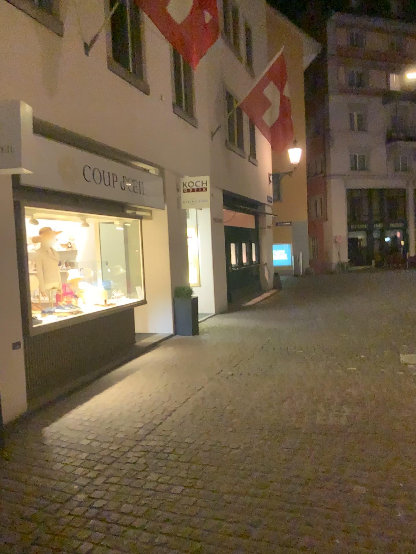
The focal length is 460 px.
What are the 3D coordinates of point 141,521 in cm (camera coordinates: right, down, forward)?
(-40, 153, 280)

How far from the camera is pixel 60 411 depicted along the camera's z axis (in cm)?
464

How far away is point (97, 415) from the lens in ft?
14.9

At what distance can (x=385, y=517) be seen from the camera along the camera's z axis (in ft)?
8.54

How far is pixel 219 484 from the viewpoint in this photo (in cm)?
312

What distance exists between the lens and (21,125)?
3.99m

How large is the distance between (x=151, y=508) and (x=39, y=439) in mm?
1585

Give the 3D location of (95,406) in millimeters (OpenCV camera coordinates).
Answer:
(-1156, 1407, 4758)

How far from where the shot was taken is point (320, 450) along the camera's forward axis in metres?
3.49

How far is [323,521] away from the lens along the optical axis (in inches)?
103

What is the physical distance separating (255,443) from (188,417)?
2.90 ft

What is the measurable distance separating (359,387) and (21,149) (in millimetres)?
4000

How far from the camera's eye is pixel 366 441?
357cm

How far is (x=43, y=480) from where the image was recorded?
11.1ft

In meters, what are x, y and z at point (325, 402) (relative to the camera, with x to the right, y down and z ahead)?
(1.14, 1.28, 4.46)
